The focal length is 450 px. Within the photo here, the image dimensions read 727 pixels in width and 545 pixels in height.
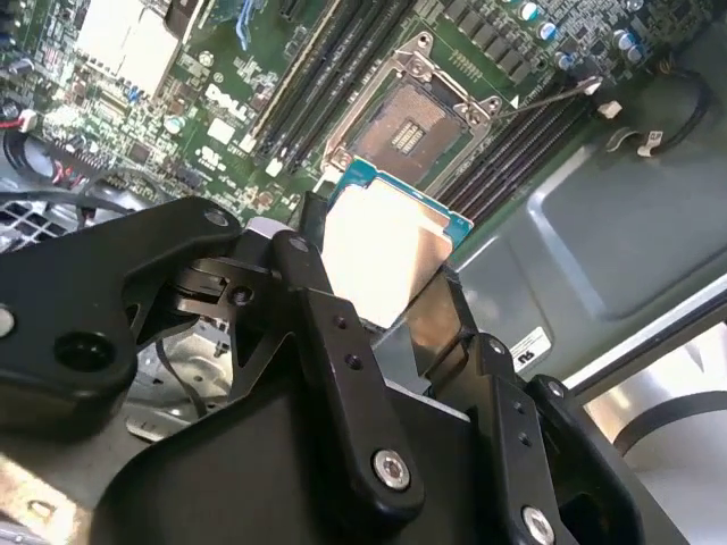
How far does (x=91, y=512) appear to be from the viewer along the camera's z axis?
53 millimetres

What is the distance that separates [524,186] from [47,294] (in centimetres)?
28.7

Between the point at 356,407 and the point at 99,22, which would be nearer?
the point at 356,407

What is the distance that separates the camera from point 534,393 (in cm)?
11.3

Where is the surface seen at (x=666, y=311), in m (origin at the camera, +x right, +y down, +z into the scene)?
(0.119, 0.016, 0.174)

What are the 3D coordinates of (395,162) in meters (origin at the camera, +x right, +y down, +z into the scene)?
(0.021, -0.070, 0.287)

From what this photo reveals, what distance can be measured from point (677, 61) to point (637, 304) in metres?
0.150

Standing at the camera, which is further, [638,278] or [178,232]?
[638,278]

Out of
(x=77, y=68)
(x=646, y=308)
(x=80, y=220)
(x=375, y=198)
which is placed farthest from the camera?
(x=80, y=220)

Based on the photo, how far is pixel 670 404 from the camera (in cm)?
32.2

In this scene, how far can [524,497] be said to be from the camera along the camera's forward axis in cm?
7.2

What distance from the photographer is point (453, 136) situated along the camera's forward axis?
0.277 m

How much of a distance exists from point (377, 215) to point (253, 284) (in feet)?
0.167

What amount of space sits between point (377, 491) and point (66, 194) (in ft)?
1.014

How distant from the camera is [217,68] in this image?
0.850 ft

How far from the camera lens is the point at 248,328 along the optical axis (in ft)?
0.347

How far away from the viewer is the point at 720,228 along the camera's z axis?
0.185 meters

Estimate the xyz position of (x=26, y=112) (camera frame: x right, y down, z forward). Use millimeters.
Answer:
(-206, -97, 272)

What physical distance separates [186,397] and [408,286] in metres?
0.215

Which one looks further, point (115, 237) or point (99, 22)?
point (99, 22)

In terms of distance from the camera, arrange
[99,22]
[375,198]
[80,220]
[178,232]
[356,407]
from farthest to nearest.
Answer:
1. [80,220]
2. [99,22]
3. [375,198]
4. [178,232]
5. [356,407]

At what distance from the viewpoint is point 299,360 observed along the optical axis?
0.084 m
